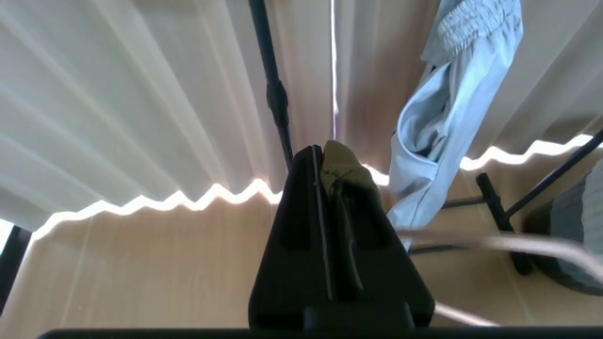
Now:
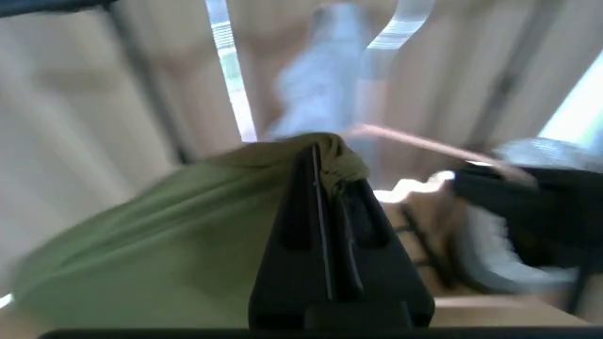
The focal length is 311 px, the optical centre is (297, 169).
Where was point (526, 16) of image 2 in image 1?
out of view
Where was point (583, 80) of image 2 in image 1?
out of view
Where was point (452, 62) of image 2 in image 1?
out of view
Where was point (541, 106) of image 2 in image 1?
out of view
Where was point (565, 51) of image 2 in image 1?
out of view
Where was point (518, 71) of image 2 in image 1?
out of view
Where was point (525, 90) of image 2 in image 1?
out of view
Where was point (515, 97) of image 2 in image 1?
out of view
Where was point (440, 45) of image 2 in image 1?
out of view
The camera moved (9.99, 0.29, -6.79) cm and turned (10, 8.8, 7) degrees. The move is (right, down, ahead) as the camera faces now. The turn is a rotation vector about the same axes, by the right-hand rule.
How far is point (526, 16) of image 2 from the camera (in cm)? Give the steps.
In image 1: out of view, so can't triangulate
Estimated depth ~ 79.3 cm
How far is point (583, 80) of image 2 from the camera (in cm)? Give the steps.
In image 1: out of view, so can't triangulate
Estimated depth ~ 97.5 cm
